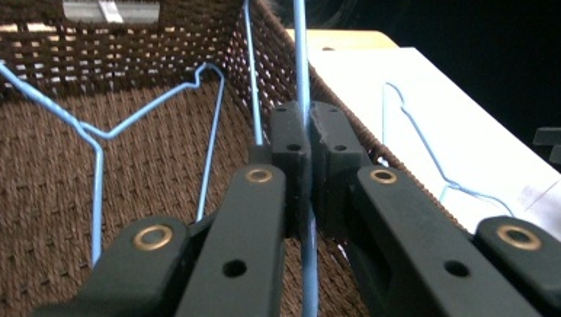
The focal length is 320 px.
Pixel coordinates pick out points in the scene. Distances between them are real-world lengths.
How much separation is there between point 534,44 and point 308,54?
38.95 inches

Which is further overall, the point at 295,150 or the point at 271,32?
the point at 271,32

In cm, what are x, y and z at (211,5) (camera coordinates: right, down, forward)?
(-7.3, -16.1, 33.0)

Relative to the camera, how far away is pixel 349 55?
593 millimetres

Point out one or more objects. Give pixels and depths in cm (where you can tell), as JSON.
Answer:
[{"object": "light-blue hanger", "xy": [301, 48]}, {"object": "dark wicker basket", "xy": [25, 199], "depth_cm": 23.0}]

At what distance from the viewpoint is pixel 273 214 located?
66 mm

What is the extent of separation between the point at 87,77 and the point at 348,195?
1.082 ft

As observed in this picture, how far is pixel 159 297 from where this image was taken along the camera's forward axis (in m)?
0.051

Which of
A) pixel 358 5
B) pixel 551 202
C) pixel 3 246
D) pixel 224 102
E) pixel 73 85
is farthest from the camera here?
pixel 358 5

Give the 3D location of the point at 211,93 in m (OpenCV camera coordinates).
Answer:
(-0.083, -0.078, 0.380)

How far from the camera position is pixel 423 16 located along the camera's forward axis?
4.533ft

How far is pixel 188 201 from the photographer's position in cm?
27.8

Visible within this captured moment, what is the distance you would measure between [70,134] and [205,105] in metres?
0.136

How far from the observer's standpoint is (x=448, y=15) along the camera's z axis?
1290mm

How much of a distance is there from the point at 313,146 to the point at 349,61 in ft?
1.702

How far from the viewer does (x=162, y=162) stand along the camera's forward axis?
0.966ft

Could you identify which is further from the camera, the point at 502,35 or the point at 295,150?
the point at 502,35

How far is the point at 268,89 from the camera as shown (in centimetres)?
33.2
